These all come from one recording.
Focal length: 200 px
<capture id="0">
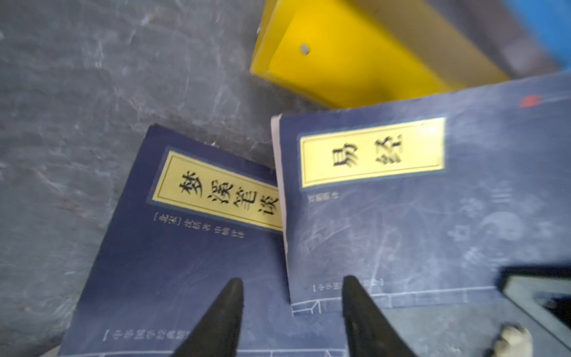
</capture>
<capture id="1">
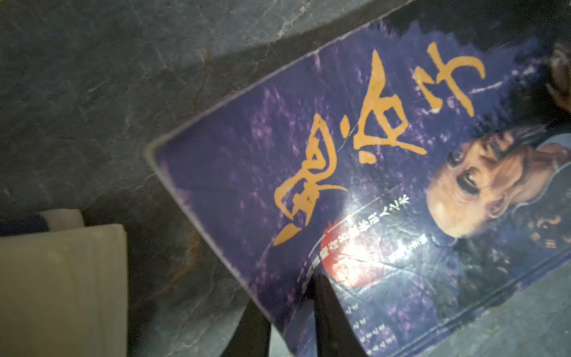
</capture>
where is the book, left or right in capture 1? Right.
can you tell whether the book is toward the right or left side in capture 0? Right.
